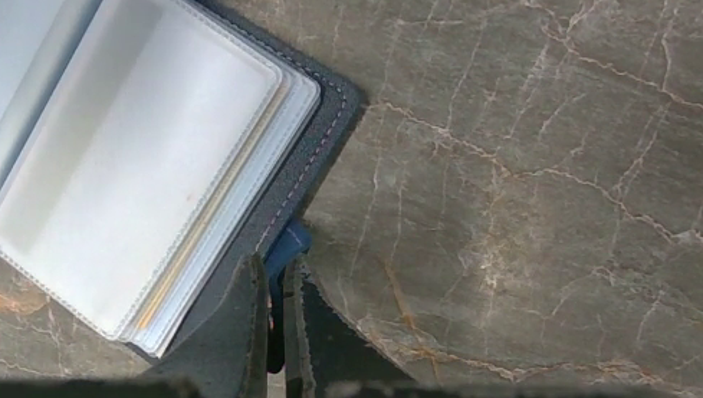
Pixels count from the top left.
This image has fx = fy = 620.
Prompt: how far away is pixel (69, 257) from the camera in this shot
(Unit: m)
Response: The camera is 0.181 m from pixel (69, 257).

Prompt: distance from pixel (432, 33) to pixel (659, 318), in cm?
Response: approx 9.7 cm

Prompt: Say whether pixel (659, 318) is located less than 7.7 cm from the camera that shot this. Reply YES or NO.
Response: NO

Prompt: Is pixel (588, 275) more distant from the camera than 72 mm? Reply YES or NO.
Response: YES

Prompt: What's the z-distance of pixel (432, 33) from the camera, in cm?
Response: 17.2 cm.

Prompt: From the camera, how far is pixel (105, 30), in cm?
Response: Pixel (105, 30) sits about 17.2 cm away.

